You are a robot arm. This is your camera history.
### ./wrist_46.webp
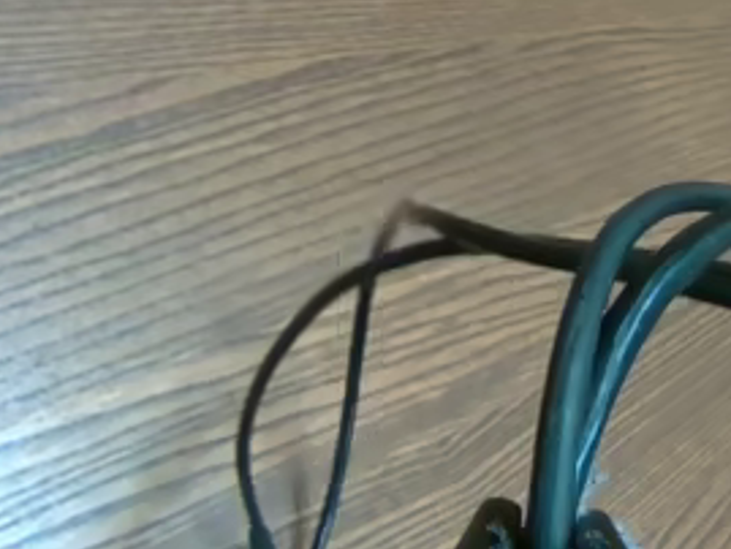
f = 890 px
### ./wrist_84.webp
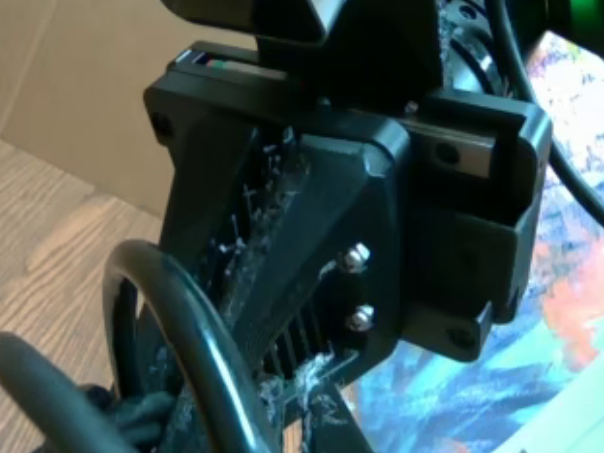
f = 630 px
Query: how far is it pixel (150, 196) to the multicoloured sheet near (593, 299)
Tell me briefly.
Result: It comes to 70.1 cm.
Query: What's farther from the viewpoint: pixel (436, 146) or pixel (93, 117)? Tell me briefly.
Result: Pixel (93, 117), it's more distant.
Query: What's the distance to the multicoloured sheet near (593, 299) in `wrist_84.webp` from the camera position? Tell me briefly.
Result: 99.5 cm, roughly.
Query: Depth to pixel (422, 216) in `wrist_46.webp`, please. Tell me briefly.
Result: Somewhere near 43.6 cm.
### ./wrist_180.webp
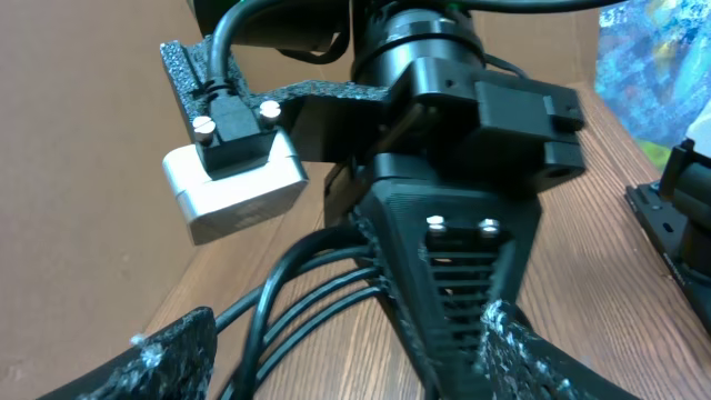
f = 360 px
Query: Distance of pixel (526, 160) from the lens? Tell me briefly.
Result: It's about 12.5 cm away.
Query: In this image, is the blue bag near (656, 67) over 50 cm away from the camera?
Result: Yes.
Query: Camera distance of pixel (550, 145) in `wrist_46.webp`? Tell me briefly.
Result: Roughly 50.4 cm from the viewpoint.
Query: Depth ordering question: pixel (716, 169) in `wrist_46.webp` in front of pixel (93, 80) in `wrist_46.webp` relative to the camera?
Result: No.
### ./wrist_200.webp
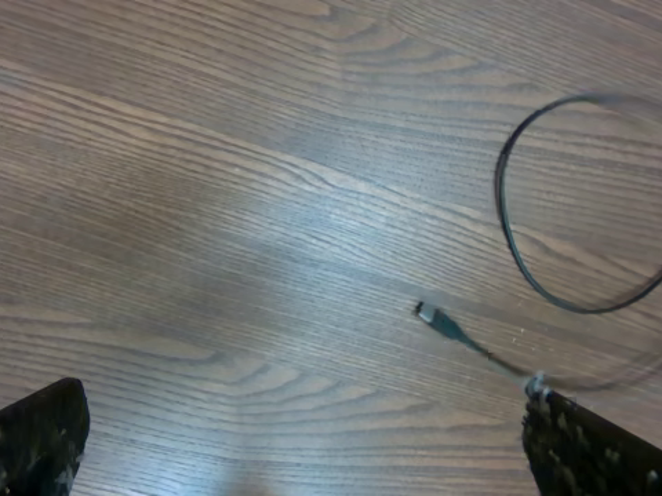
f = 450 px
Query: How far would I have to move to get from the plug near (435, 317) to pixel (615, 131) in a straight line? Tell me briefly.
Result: Around 23.1 cm, point to point.
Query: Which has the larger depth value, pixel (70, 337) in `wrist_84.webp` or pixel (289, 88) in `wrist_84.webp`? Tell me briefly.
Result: I'd go with pixel (70, 337) in `wrist_84.webp`.
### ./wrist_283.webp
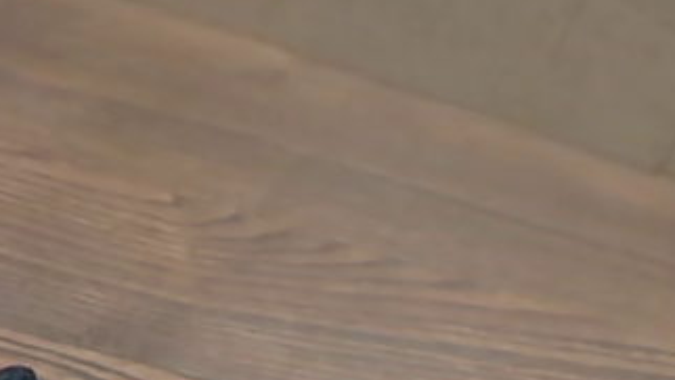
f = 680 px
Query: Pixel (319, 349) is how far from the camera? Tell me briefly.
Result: 33.4 cm or so.
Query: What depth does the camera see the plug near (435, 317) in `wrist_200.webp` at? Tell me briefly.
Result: Roughly 37.5 cm from the viewpoint.
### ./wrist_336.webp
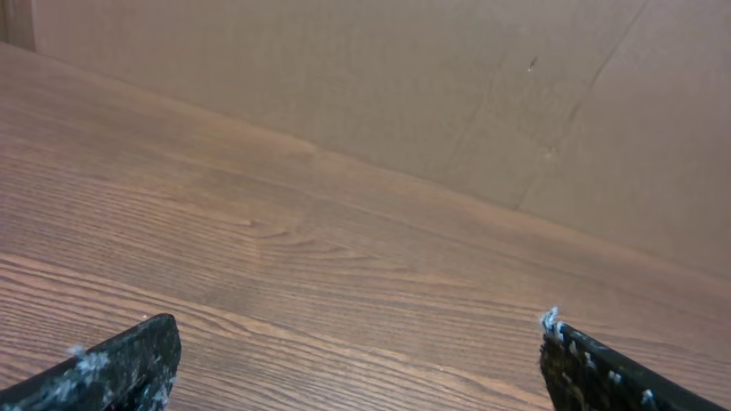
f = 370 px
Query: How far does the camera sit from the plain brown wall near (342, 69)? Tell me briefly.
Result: About 56.2 cm from the camera.
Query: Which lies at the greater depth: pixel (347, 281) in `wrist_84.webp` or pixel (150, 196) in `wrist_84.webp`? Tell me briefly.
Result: pixel (150, 196) in `wrist_84.webp`
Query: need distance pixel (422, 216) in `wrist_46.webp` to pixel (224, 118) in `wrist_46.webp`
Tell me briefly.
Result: Roughly 10.1 cm.
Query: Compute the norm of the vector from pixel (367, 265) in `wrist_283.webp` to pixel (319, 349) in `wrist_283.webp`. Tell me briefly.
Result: About 7.6 cm.
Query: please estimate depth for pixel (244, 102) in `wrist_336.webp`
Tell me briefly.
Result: It's about 59.3 cm away.
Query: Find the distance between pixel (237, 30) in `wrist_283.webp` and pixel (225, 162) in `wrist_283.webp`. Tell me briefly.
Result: It comes to 21.5 cm.
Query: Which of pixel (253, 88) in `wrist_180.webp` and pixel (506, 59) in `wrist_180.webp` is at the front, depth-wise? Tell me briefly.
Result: Pixel (506, 59) in `wrist_180.webp` sits closer.
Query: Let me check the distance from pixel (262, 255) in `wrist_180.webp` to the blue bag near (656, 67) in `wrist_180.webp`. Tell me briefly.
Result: About 90.3 cm, straight-line.
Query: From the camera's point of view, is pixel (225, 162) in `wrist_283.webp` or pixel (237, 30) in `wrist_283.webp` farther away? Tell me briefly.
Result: It's pixel (237, 30) in `wrist_283.webp`.
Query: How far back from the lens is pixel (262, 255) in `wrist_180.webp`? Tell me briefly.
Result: I'd estimate 66.0 cm.
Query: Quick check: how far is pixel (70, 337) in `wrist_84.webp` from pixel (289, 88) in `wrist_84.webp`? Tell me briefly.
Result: Just about 55.0 cm.
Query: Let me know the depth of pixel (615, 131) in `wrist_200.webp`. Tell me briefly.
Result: That's 40.1 cm.
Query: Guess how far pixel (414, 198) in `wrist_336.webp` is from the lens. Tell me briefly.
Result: Roughly 56.2 cm.
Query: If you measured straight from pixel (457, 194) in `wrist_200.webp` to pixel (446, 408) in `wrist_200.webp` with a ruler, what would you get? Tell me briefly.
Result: Around 18.0 cm, point to point.
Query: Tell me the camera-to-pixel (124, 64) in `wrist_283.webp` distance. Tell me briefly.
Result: Maybe 51.2 cm.
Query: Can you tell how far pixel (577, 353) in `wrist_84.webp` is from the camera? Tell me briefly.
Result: 103.7 cm.
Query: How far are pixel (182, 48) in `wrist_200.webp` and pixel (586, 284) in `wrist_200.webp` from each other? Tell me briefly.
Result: Around 38.9 cm.
